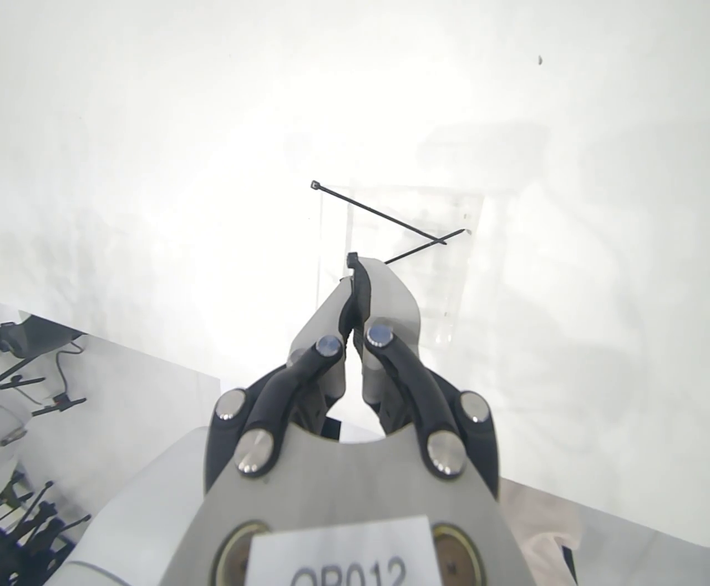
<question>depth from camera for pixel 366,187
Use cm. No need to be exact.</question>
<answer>18</answer>
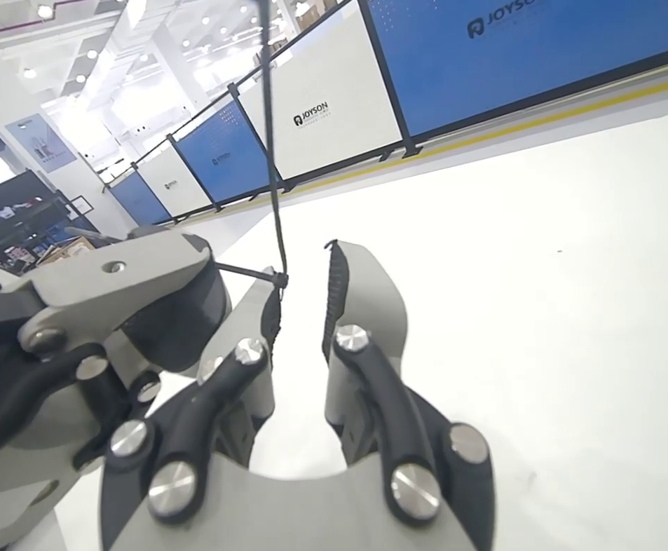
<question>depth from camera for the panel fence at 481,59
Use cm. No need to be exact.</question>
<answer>197</answer>
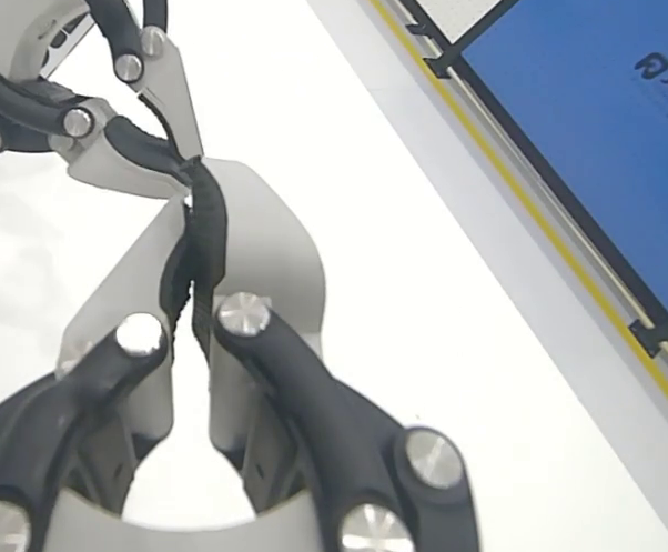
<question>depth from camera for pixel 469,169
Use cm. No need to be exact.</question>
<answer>224</answer>
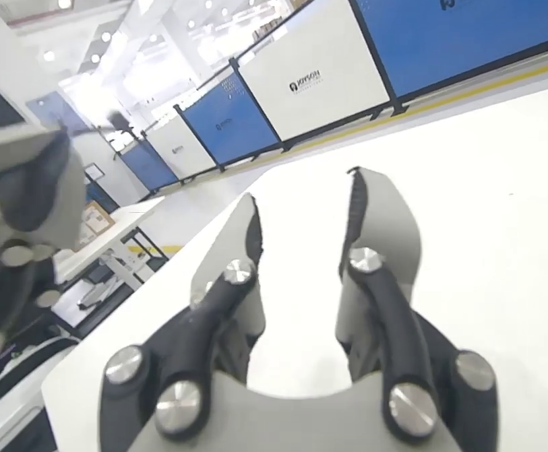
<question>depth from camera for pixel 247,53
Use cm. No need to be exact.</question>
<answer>280</answer>
